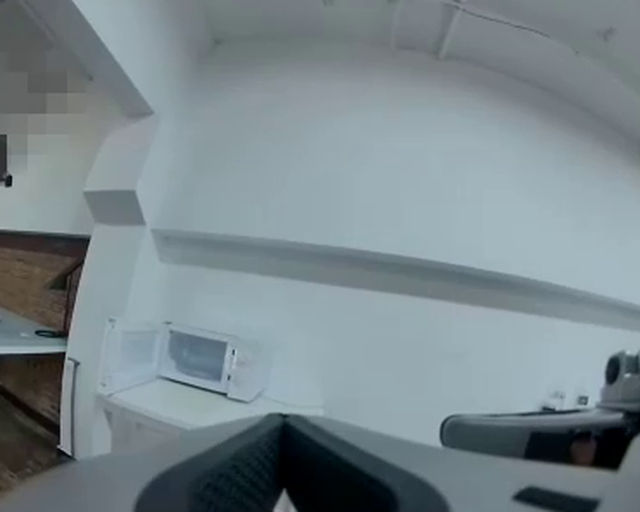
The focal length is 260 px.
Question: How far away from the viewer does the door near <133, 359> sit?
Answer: The camera is 0.73 m from the door near <133, 359>.

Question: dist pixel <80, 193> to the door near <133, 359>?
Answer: Roughly 1.39 m in a straight line.

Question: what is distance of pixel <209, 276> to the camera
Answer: Maybe 1.32 m.

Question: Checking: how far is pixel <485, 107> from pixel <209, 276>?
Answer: 2.00 m

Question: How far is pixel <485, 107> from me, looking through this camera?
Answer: About 1.48 m.

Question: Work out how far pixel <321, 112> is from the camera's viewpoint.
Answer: I'd estimate 1.42 m.

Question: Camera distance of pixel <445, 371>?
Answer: I'd estimate 1.22 m.

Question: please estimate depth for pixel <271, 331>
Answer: About 1.25 m.

